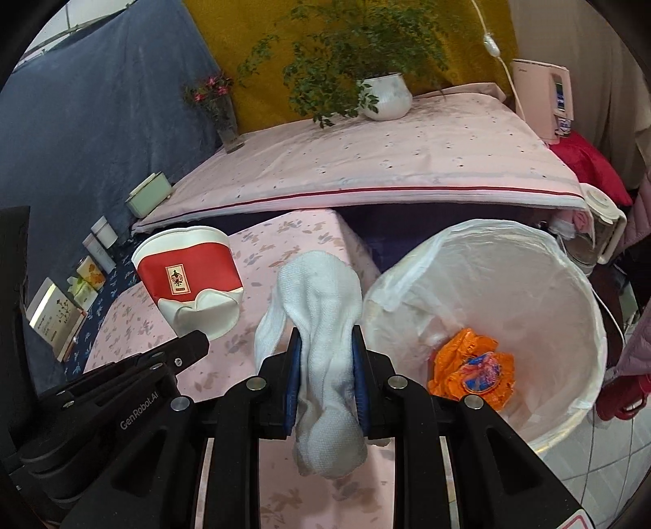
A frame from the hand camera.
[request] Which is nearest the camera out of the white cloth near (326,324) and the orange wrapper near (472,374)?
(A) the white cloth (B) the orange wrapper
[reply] A
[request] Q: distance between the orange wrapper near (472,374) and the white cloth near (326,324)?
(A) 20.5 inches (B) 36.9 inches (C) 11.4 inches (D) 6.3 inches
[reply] C
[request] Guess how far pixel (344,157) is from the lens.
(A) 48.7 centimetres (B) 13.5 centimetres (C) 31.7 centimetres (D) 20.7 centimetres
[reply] A
